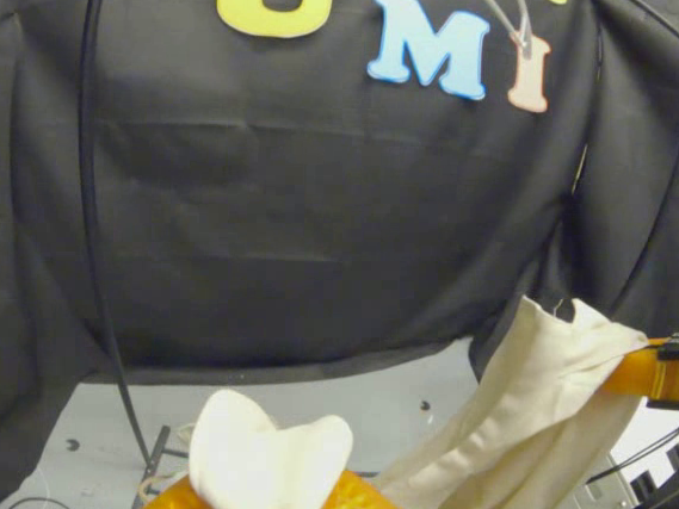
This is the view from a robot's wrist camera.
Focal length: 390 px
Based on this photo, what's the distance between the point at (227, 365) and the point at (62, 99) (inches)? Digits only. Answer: 42.4
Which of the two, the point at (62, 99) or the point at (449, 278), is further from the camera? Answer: point at (449, 278)
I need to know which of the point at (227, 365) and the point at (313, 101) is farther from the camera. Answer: point at (227, 365)
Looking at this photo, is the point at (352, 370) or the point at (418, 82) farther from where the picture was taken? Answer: point at (352, 370)
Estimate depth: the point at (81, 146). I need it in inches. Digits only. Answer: 14.7
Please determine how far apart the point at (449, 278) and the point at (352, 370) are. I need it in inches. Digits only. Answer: 20.2
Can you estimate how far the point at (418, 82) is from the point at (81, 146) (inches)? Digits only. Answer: 33.7
